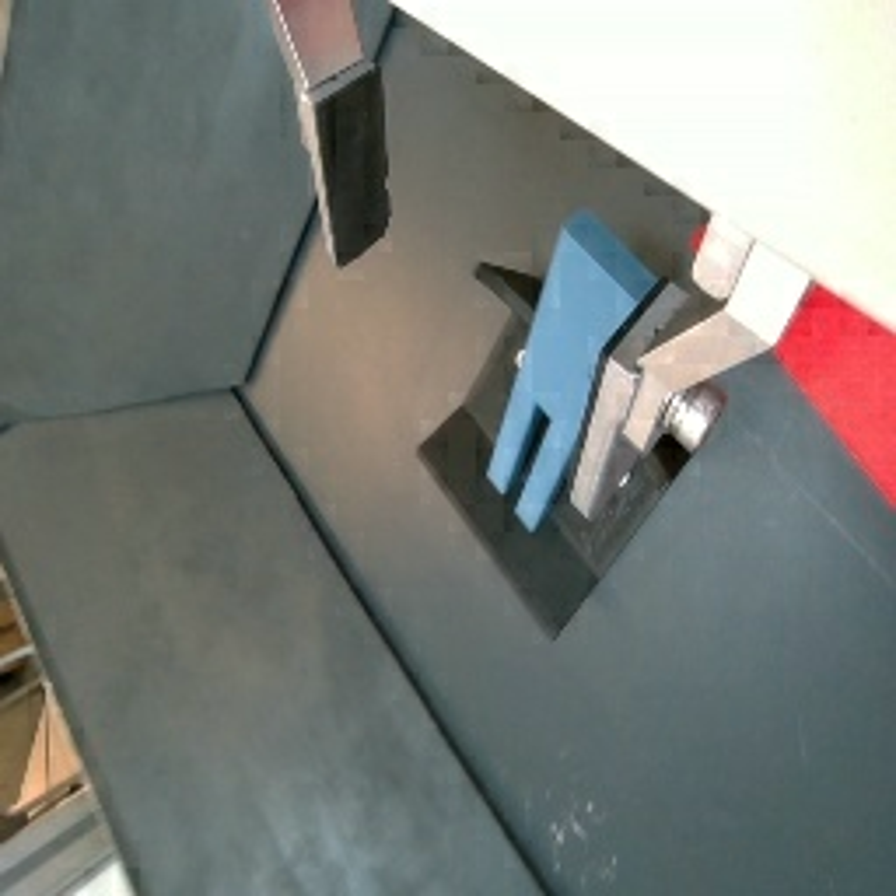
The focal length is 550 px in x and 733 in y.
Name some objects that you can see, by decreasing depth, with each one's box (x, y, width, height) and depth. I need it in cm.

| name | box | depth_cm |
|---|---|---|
| blue plastic block | [486, 214, 172, 318] | 21.7 |
| red object | [777, 287, 119, 221] | 21.7 |

